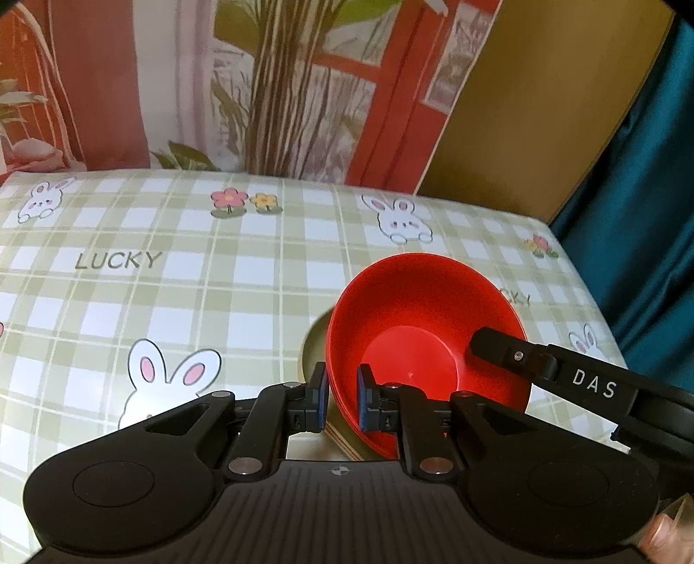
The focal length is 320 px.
The camera sees point [310, 146] at a depth of 38.8cm.
In camera coordinates, point [159, 391] has a depth of 19.6cm.
Of the two, point [355, 177] and point [492, 542], the farther is point [355, 177].
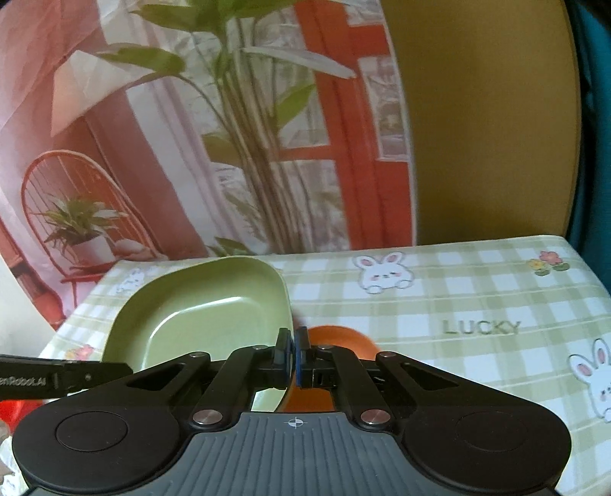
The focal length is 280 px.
The camera sees point [457, 251] at a depth of 36.2cm.
In camera coordinates, point [298, 314] has a depth of 33.7cm.
Of the two, point [184, 55] and point [104, 108], the farther is point [104, 108].
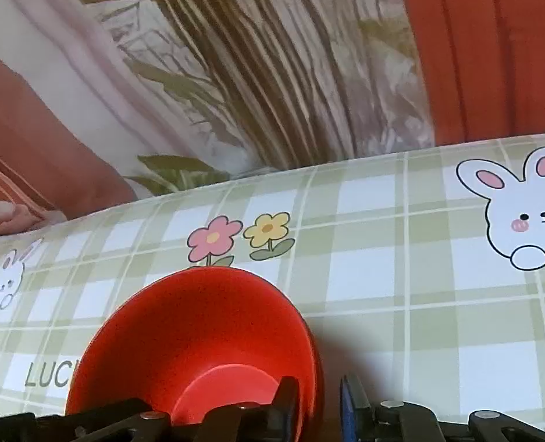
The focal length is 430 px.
The camera sees point [379, 36] at a depth of 24.7cm.
In camera coordinates, point [536, 432] has a depth of 6.8cm.
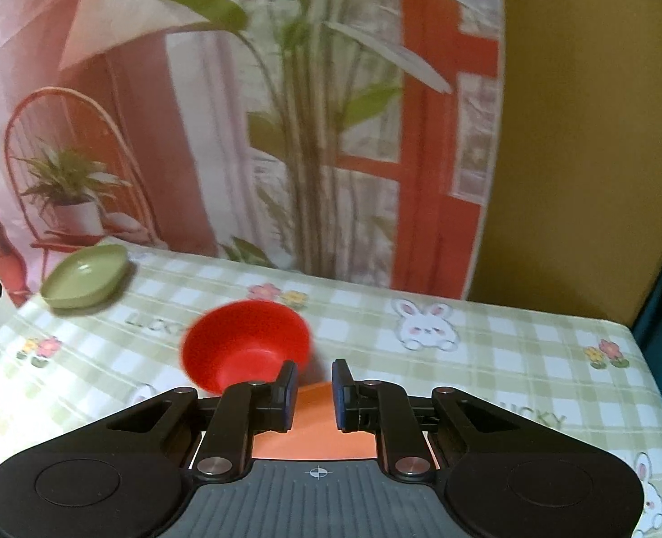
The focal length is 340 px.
The camera sees point [92, 388] at a depth of 27.1cm.
In camera coordinates, point [224, 245] has a depth of 52.5cm.
